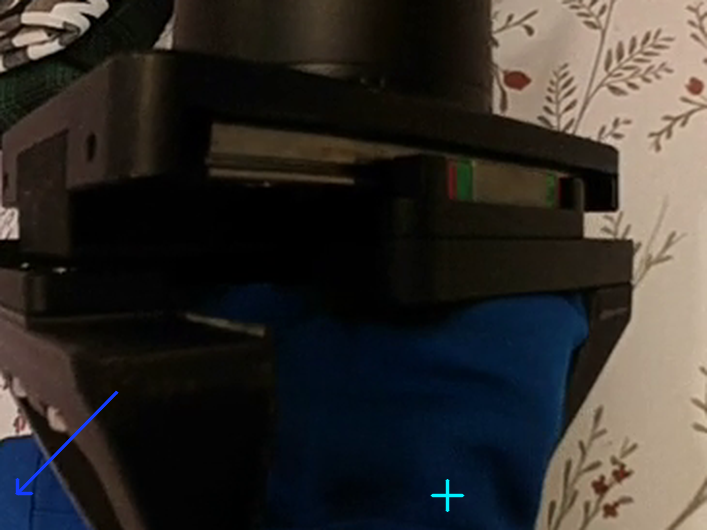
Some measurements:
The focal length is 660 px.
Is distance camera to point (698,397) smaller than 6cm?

No.

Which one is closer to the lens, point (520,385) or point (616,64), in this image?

Point (520,385).

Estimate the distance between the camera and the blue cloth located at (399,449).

Approximately 9cm.

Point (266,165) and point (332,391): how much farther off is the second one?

Approximately 3cm.

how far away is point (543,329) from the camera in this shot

Approximately 10cm.

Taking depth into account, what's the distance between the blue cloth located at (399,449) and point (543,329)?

Approximately 3cm.

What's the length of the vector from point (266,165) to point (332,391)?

Approximately 4cm.

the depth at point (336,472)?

Approximately 10cm.

